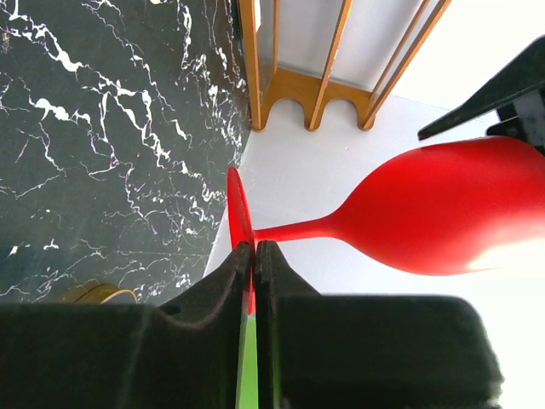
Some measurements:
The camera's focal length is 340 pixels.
* **pixel (413, 181) z distance from camera:** 0.18m.
* **estimated depth of pixel (48, 57):** 0.20m.
* **range offset pixel (249, 55) behind pixel (484, 169):** 0.40m.
* **pixel (21, 79) z-depth:** 0.19m.
* **range to pixel (312, 141):** 0.88m.
* **measured depth of pixel (136, 326):** 0.03m.
